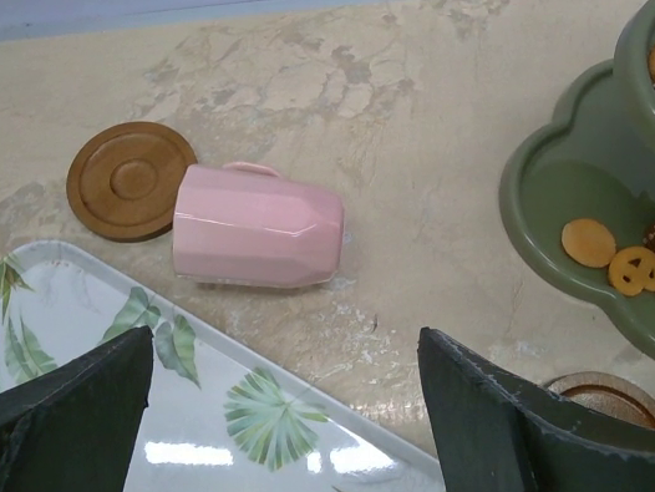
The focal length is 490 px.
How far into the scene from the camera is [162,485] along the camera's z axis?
0.317 meters

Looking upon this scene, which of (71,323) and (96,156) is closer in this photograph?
(71,323)

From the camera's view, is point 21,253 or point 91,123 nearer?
point 21,253

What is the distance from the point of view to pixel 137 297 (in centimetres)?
36.3

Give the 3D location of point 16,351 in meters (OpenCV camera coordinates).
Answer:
(-0.230, 0.078, 0.347)

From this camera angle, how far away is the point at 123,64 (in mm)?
455

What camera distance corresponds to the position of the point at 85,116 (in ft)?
1.416

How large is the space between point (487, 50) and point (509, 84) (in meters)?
0.043

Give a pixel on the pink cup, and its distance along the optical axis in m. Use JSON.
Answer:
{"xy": [259, 226], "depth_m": 0.314}

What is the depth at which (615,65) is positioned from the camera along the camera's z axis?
0.969 feet

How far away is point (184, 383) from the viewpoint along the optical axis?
34.3 centimetres

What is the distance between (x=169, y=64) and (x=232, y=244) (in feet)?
0.781

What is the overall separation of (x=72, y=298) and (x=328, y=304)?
19.6 cm

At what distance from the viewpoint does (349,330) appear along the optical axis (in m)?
0.368

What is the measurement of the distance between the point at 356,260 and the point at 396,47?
221 millimetres

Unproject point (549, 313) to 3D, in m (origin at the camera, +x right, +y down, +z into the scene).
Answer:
(0.172, 0.052, 0.379)

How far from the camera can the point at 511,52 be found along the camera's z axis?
0.473 m

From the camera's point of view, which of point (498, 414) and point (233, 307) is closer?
point (498, 414)
